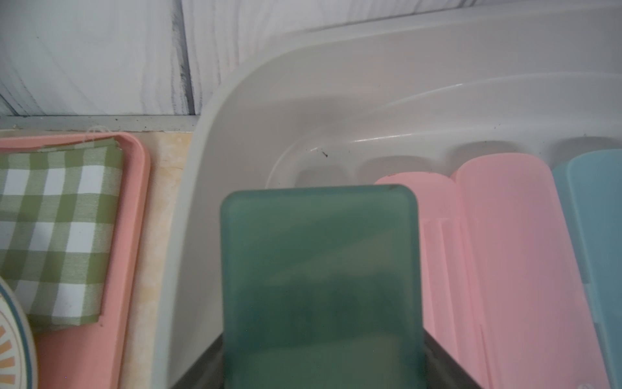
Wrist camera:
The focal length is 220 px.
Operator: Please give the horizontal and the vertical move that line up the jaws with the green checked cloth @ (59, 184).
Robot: Left: 25 centimeters, up: 1 centimeter.
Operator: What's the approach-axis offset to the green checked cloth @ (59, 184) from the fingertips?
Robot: 13 centimeters.
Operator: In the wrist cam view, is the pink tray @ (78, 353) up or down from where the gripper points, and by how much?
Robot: Down: 11 centimeters.
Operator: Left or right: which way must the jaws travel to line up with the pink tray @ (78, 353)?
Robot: Left.
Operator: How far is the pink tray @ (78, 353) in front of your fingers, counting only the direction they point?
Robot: 5 centimeters.
